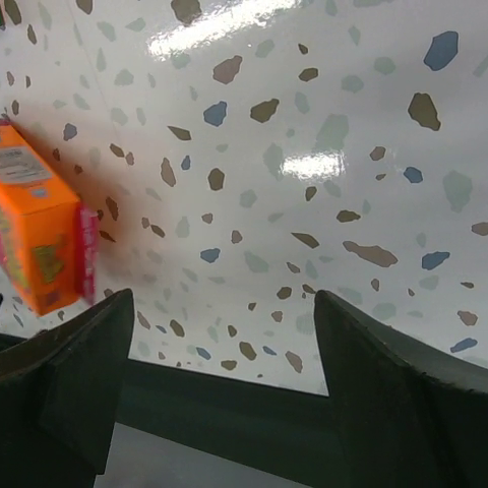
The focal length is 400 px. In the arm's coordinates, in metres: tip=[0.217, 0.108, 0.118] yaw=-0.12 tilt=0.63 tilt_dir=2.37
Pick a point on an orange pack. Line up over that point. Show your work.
Orange pack: at (37, 228)
Where the gripper would land: (320, 200)
Gap right in the image ≈ -0.169 m
Gap up in the image ≈ -0.028 m
Image right, in the arm's axes = (cos(yaw), sin(yaw)) = (cos(-0.12), sin(-0.12)) = (0.993, -0.120)
Image up, in the arm's axes = (-sin(yaw), cos(yaw)) = (0.120, 0.993)
Move = gap right × image right + gap up × image up = -0.169 × (0.993, -0.120) + (-0.028) × (0.120, 0.993) = (-0.171, -0.008) m
Target = tip + move = (0.217, 0.108) + (-0.171, -0.008) = (0.046, 0.100) m
Distance to move = √((-0.171)² + (-0.008)²) = 0.171 m
Already lined up (within 0.02 m)? 0.171 ≥ 0.02, so no
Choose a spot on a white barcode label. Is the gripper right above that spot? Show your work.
White barcode label: at (13, 165)
Where the gripper would land: (320, 200)
Gap right in the image ≈ -0.215 m
Gap up in the image ≈ 0.002 m
Image right, in the arm's axes = (cos(yaw), sin(yaw)) = (cos(-0.12), sin(-0.12)) = (0.993, -0.120)
Image up, in the arm's axes = (-sin(yaw), cos(yaw)) = (0.120, 0.993)
Move = gap right × image right + gap up × image up = -0.215 × (0.993, -0.120) + 0.002 × (0.120, 0.993) = (-0.213, 0.028) m
Target = tip + move = (0.217, 0.108) + (-0.213, 0.028) = (0.004, 0.136) m
Distance to move = √((-0.213)² + 0.028²) = 0.215 m
Lined up (within 0.02 m)? 0.215 ≥ 0.02, so no
